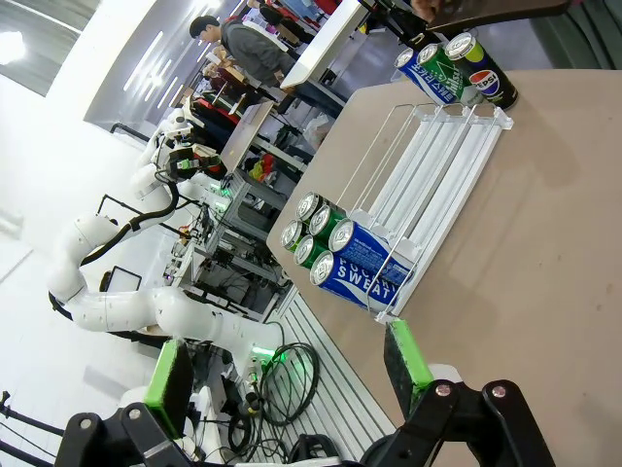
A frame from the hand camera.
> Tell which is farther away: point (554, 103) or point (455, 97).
point (455, 97)
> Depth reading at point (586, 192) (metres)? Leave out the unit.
0.332
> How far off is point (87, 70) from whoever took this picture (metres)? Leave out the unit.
3.108
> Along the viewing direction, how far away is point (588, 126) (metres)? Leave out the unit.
0.352
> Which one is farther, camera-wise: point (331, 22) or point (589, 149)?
point (331, 22)
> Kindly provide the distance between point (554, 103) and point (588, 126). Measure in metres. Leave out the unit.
0.082
